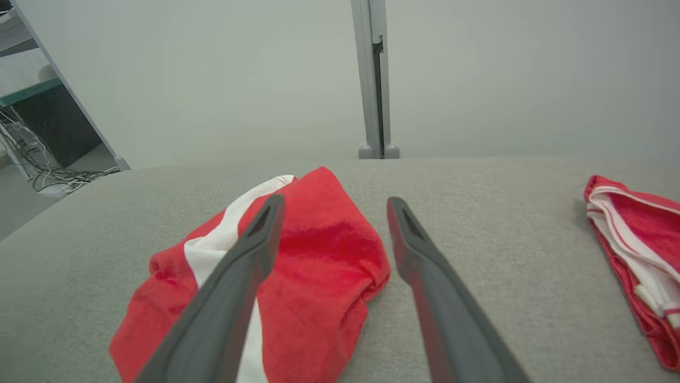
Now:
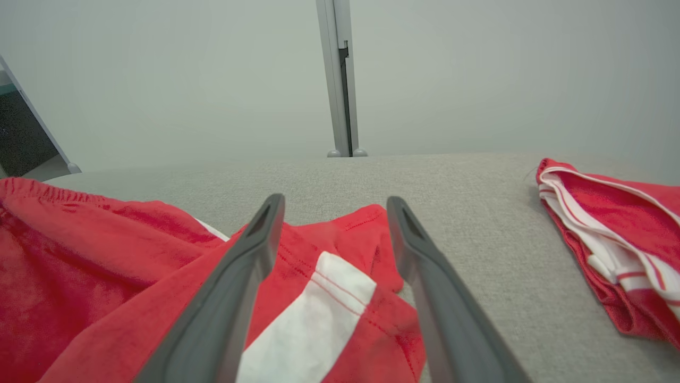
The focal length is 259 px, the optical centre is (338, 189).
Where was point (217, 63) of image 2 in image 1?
[251, 61]
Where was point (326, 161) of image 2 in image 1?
[361, 165]
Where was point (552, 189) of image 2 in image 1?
[601, 210]
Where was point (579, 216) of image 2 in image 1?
[628, 241]
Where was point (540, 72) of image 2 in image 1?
[591, 65]
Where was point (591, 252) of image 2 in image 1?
[638, 281]
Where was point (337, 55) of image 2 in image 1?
[371, 50]
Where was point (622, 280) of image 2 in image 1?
[670, 315]
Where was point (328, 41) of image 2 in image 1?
[362, 36]
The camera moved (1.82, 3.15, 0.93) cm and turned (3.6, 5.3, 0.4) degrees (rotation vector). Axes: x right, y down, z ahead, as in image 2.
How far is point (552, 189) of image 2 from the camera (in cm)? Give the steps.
Match in image 1: (601, 210)
Lens distortion: too large to triangulate
Depth by eye ~ 23.4 cm
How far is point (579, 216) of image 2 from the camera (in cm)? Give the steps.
Match in image 1: (628, 241)
Lens distortion: too large to triangulate
Depth by eye ~ 21.0 cm
